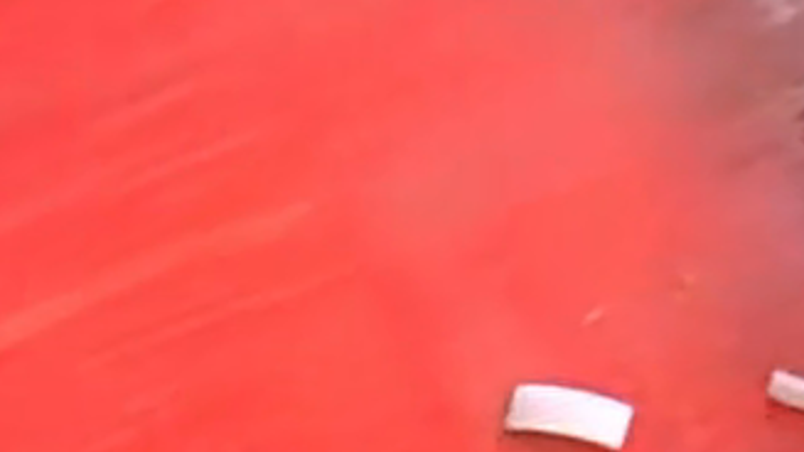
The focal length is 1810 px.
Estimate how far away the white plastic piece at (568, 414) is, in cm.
52.1
